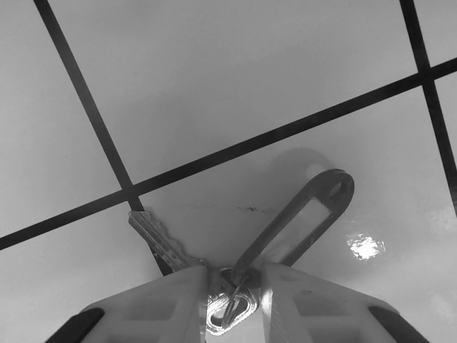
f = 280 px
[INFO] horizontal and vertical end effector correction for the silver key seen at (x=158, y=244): 2.6 cm left, 0.9 cm up
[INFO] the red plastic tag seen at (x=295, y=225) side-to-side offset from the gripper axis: 2.0 cm right
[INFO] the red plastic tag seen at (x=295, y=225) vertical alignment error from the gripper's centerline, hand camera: 1.5 cm up
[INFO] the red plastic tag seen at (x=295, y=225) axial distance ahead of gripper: 0.9 cm
